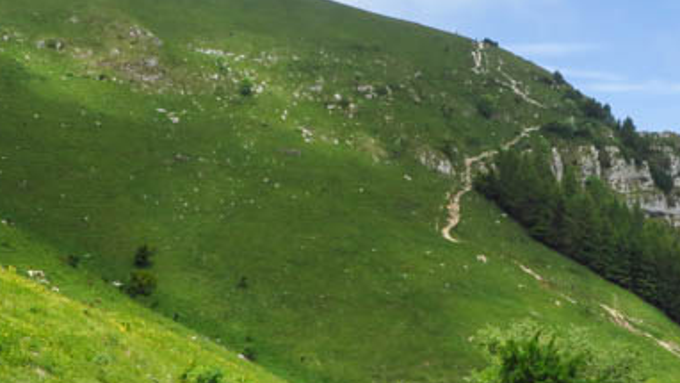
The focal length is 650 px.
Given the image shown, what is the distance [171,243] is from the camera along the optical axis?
81199 millimetres

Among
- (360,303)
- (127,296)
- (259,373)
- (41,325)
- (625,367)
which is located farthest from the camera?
(360,303)

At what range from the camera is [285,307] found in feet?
248

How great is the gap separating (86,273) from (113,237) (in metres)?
14.5

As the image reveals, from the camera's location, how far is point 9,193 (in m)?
81.0

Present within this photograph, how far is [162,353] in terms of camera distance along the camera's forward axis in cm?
3180

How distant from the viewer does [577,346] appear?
3011 centimetres

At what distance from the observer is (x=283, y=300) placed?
76.7 meters

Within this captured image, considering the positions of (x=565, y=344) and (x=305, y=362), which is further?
(x=305, y=362)

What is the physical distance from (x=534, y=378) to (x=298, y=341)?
4234 cm

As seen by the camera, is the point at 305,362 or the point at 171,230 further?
the point at 171,230

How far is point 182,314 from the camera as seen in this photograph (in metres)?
69.0

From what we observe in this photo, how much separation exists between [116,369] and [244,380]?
13.2 meters

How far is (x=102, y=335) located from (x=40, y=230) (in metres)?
53.1

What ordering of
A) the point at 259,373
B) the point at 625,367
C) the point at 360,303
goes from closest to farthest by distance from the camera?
1. the point at 625,367
2. the point at 259,373
3. the point at 360,303

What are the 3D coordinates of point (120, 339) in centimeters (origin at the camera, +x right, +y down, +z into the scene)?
(-848, 585, 2869)

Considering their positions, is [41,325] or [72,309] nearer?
[41,325]

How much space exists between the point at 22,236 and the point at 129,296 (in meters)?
11.0

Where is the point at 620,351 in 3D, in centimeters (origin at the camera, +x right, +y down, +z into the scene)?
(1386, 795, 3071)

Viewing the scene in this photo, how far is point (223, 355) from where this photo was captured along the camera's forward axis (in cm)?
5439

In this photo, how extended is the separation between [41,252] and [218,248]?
2134 cm

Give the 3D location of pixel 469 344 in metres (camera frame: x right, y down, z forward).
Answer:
(14.76, 17.15, 72.78)

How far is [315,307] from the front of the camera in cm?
7661
